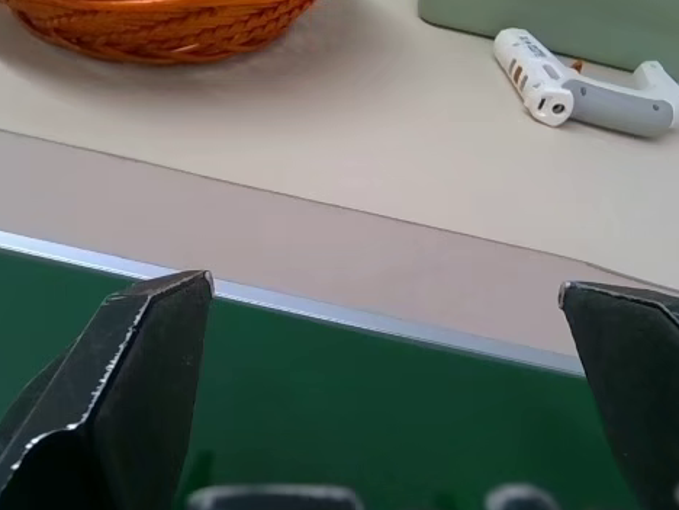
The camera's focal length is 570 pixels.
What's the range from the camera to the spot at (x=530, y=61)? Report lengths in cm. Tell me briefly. The range from the camera to the spot at (x=530, y=61) is 39.5 centimeters.
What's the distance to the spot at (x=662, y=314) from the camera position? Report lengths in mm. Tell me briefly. From the lens, the spot at (x=662, y=314) is about 74 millimeters away.
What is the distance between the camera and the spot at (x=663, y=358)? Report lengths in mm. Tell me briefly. Relative to the camera, the spot at (x=663, y=358) sits at a depth of 73 millimeters.
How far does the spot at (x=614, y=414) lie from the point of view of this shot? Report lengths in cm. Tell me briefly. The range from the camera to the spot at (x=614, y=414) is 8.6 centimeters.
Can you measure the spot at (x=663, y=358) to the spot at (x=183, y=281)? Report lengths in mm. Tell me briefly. Taking depth into account, the spot at (x=663, y=358) and the spot at (x=183, y=281) are 68 millimeters apart.
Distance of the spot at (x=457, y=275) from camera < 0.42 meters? Yep
